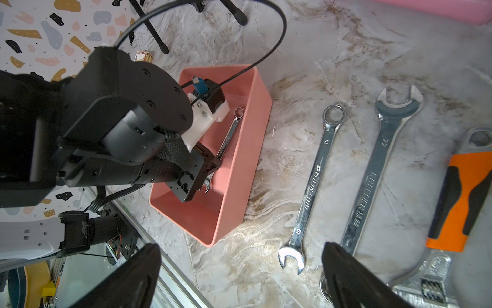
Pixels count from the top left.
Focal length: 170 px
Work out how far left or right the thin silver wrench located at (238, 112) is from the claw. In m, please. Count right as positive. -0.010
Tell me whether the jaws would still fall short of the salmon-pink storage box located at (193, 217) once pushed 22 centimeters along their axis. No
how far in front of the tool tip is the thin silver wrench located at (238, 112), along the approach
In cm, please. 26.2
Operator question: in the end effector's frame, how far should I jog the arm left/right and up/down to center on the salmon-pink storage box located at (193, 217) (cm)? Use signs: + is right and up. [-8.5, -13.6]
